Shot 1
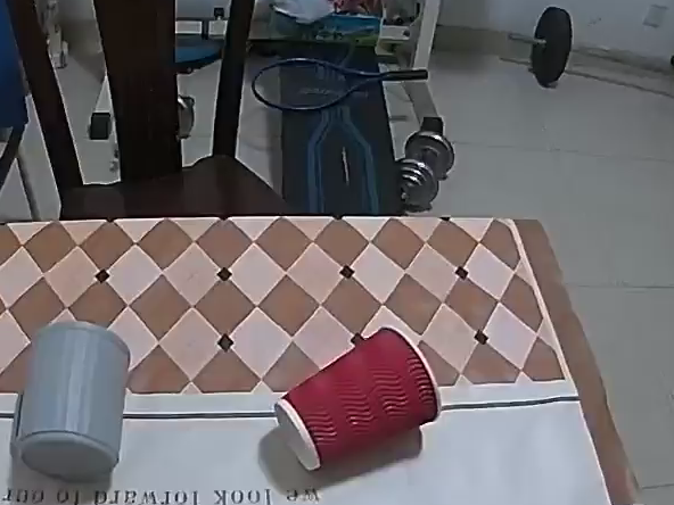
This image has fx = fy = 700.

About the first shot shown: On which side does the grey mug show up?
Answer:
Left.
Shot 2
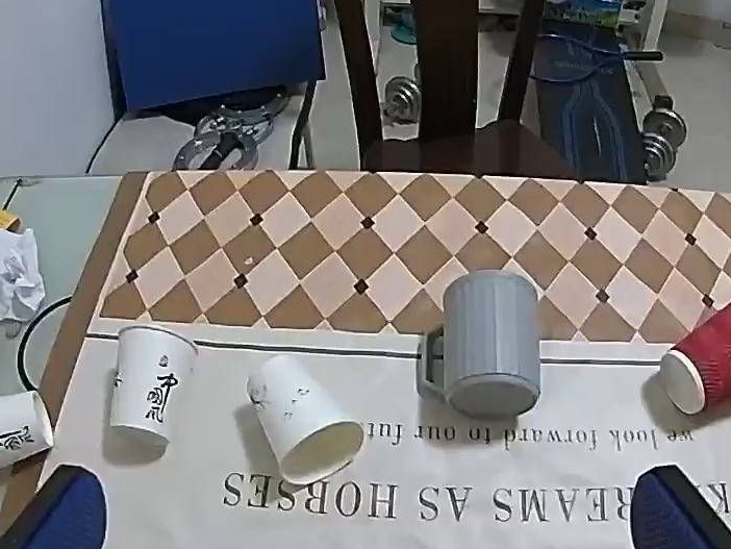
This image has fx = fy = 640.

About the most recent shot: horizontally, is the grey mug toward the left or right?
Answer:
Right.
